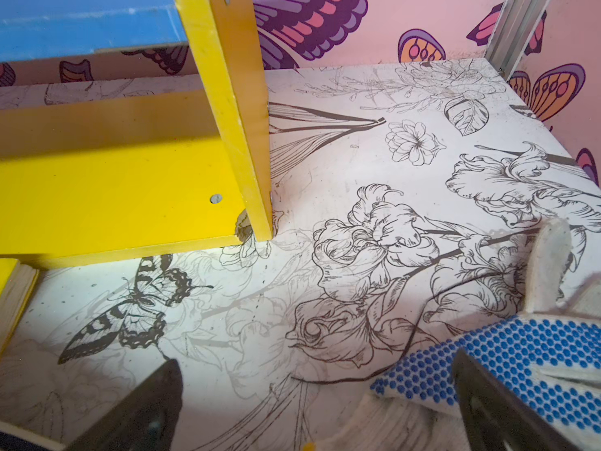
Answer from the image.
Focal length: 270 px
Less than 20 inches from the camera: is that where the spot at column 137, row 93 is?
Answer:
yep
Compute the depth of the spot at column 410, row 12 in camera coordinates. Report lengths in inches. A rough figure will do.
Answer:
14 inches
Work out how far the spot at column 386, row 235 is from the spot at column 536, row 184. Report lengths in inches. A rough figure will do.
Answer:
6 inches
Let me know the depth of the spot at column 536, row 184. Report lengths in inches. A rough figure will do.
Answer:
9 inches
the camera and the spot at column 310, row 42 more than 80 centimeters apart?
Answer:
nope
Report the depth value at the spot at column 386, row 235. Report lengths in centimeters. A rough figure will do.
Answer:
21 centimeters
